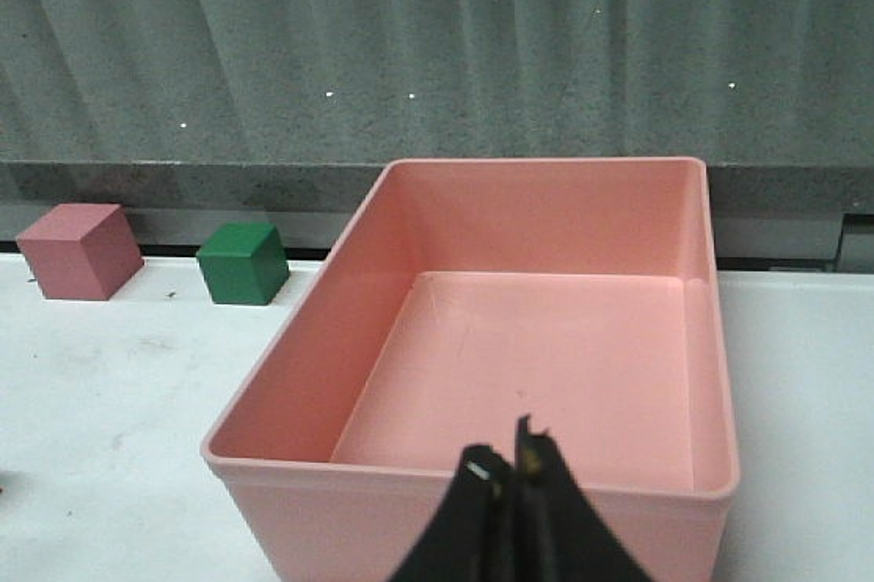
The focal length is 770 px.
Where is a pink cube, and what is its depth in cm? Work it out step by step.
Position in the image: (82, 253)
Opposite edges: (59, 206), (107, 298)
Size in the image = √((107 - 59)² + (298 - 206)²) = 104 px
Physical size ≈ 9.3 cm
Distance = focal length × physical size / size in the image = 770 × 9.3 / 104 = 68.9 cm
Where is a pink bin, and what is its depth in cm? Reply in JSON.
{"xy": [490, 292], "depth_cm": 61.7}
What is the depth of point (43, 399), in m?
0.56
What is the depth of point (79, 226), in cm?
64.5
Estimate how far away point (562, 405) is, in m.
0.50
